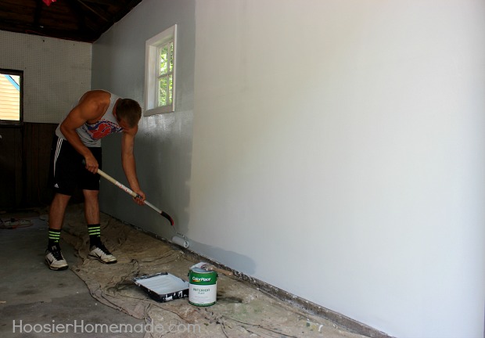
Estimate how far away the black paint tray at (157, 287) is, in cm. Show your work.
Opposite edges: (142, 290), (188, 282)
Physical size ≈ 27.5 cm
Apparent size = √((188 − 142)² + (290 − 282)²) = 47 px
Focal length ≈ 390 px
Depth = focal length × physical size / apparent size = 390 × 27.5 / 47 = 228.2 cm
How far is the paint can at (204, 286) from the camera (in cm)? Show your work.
Opposite edges: (199, 268), (199, 306)
Physical size ≈ 20.6 cm
Apparent size = 306 − 268 = 38 px
Depth = focal length × physical size / apparent size = 390 × 20.6 / 38 = 211.4 cm
